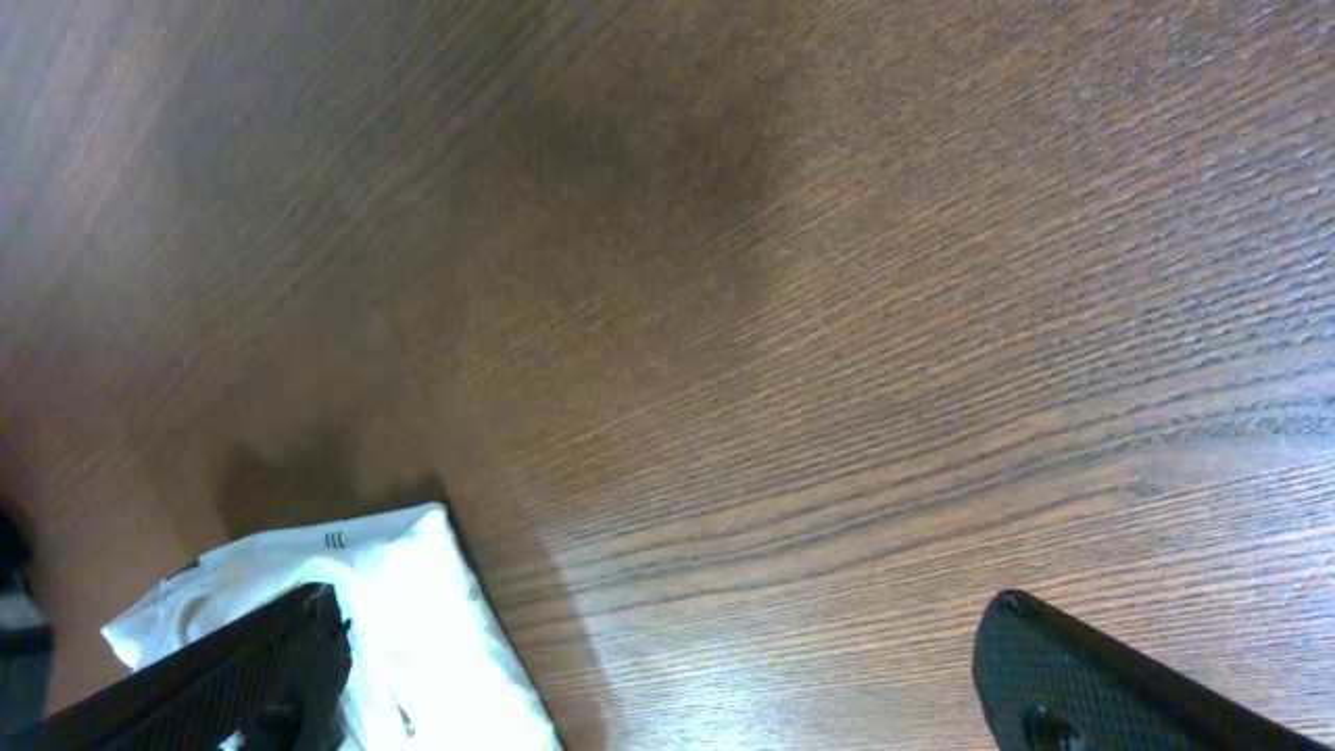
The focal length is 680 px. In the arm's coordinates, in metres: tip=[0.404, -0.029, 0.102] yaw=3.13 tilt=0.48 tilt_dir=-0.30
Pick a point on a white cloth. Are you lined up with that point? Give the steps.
White cloth: pixel (439, 670)
Spot straight below the gripper: (839, 393)
Error right in the image ≈ -0.139 m
Error up in the image ≈ -0.127 m
Image right, in the arm's axes = (cos(yaw), sin(yaw)) = (cos(3.13), sin(3.13)) = (-1.000, 0.012)
Image up, in the arm's axes = (-sin(yaw), cos(yaw)) = (-0.012, -1.000)
Move = error right × image right + error up × image up = -0.139 × (-1.000, 0.012) + (-0.127) × (-0.012, -1.000) = (0.141, 0.125) m
Goal = tip + move = (0.404, -0.029) + (0.141, 0.125) = (0.545, 0.096) m
Distance to move = √(0.141² + 0.125²) = 0.188 m
Lined up (within 0.02 m)? 0.188 ≥ 0.02, so no
